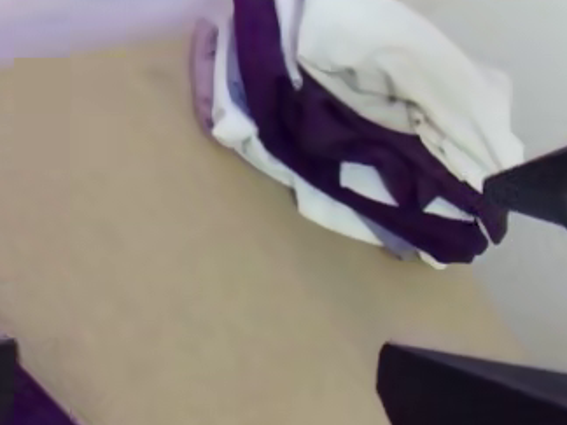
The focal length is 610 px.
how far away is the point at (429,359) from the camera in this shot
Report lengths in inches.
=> 3.7 in
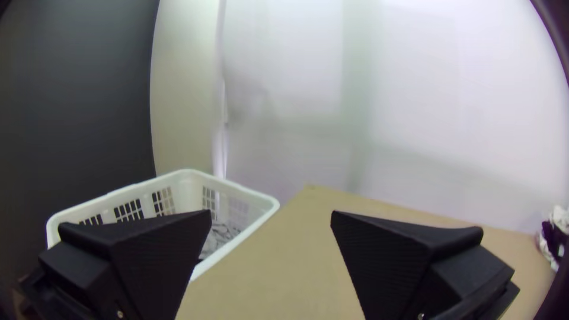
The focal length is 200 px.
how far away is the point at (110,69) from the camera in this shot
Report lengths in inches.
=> 29.1 in
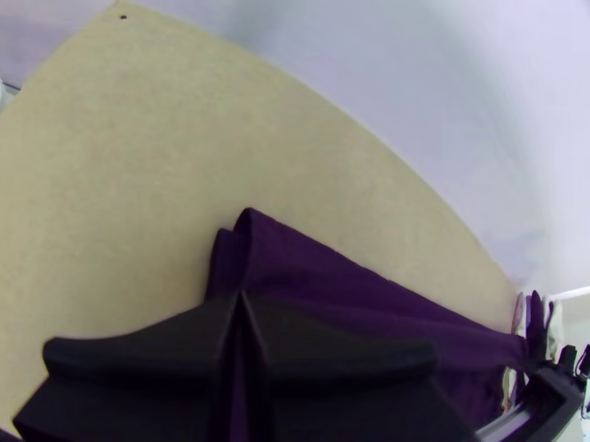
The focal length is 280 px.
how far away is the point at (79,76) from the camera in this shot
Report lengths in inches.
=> 5.6 in
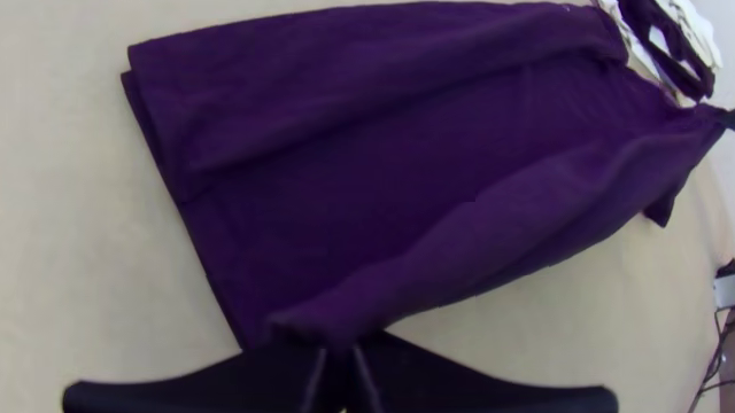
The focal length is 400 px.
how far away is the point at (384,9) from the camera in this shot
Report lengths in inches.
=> 11.9 in
